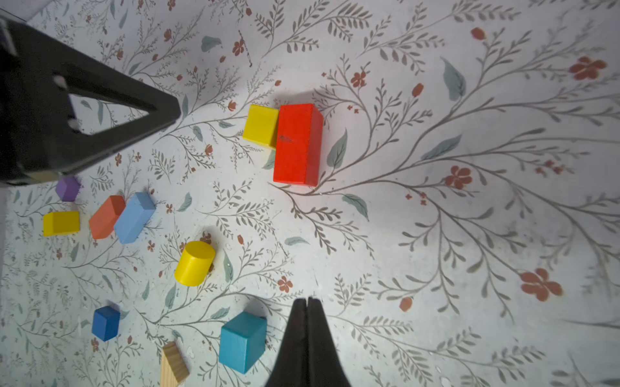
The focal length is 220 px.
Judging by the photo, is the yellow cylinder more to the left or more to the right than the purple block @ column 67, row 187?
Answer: Right.
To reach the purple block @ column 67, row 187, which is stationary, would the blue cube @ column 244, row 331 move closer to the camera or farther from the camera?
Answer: Farther.
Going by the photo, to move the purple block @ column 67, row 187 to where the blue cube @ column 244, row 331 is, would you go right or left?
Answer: Right.
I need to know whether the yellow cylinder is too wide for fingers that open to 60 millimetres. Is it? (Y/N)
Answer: N.
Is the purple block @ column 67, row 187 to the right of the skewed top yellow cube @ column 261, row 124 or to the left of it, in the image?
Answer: Left.
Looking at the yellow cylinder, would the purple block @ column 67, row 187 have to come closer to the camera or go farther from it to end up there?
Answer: Closer.
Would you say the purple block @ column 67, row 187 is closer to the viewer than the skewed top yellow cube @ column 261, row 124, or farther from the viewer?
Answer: Farther.
